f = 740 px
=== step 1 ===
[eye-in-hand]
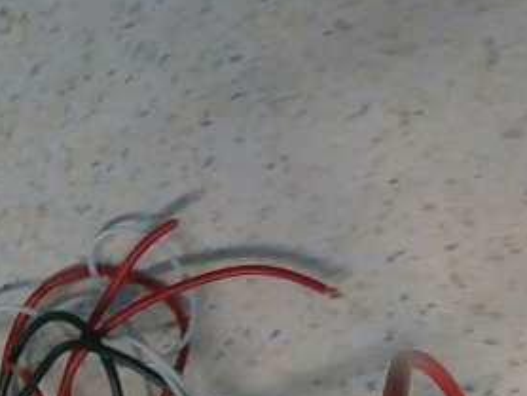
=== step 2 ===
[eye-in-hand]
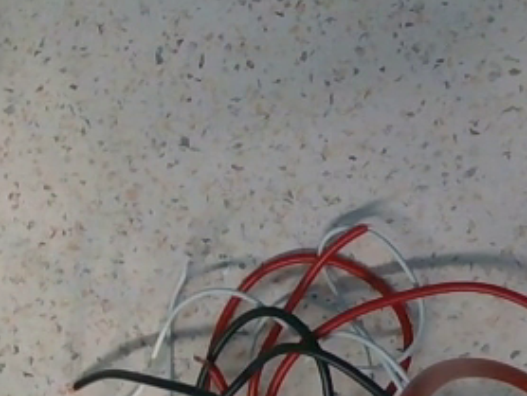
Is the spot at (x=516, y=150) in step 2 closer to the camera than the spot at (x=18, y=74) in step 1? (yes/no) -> yes
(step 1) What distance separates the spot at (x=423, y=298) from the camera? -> 22.4 centimetres
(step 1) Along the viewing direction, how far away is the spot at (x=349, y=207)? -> 23.1 centimetres
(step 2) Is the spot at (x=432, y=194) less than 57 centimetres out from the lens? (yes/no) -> yes
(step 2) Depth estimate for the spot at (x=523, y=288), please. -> 22.1 centimetres
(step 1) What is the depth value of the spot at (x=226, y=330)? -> 24.3 centimetres
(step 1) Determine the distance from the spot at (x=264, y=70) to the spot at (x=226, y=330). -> 8.4 centimetres
